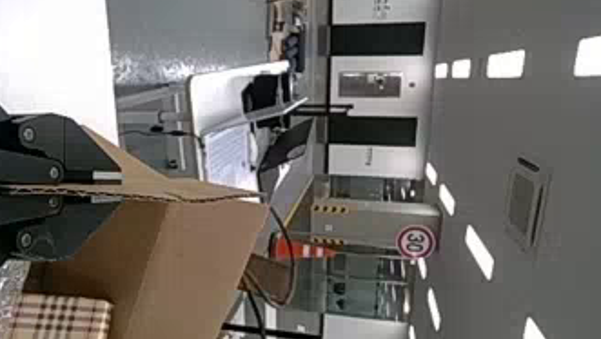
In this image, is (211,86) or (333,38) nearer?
(211,86)

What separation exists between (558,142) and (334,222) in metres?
5.01

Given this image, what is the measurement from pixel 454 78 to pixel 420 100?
2.38 m

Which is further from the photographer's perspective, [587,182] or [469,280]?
[469,280]

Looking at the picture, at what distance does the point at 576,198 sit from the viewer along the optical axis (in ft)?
10.07

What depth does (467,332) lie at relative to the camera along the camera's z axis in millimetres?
5561

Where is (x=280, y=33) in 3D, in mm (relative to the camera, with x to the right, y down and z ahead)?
(-242, -1605, 4697)

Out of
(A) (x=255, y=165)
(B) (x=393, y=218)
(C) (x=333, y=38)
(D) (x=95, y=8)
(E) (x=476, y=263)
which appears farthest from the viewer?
(C) (x=333, y=38)

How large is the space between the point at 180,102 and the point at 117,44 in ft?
1.38

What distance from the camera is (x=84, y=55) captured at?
455 millimetres

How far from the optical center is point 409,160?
9948mm

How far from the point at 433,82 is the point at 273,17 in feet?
19.63

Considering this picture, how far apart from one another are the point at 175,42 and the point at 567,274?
3372mm

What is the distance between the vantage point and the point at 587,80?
304.4cm

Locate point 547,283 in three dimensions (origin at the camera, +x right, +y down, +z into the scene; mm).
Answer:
(2112, 985, 3425)

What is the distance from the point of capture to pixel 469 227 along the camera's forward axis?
5.75 meters

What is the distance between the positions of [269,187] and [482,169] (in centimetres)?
441.5

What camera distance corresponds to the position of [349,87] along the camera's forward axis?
32.385 ft

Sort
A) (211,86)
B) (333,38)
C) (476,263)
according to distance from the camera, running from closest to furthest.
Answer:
(211,86)
(476,263)
(333,38)

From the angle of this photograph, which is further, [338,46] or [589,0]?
[338,46]

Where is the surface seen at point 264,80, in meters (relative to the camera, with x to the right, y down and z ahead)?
(-0.139, -0.334, 1.491)

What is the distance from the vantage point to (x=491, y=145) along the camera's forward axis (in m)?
5.07

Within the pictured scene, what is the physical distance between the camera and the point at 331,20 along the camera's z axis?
9642 millimetres
